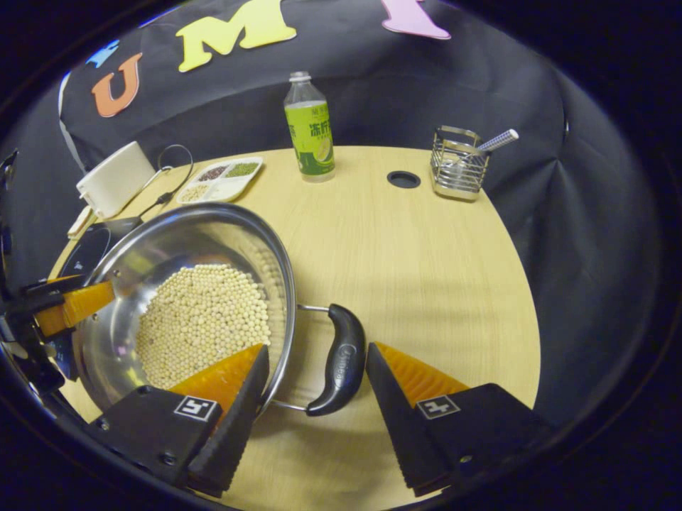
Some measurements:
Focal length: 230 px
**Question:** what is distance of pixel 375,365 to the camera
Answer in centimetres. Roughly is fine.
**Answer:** 12 centimetres

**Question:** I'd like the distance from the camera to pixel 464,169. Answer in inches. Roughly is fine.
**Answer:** 11 inches

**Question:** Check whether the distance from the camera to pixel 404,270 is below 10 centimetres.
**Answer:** no

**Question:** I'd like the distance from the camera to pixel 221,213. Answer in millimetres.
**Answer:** 211 millimetres

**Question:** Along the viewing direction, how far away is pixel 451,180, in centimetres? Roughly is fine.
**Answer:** 30 centimetres

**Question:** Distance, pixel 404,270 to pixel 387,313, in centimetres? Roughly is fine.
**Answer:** 6 centimetres

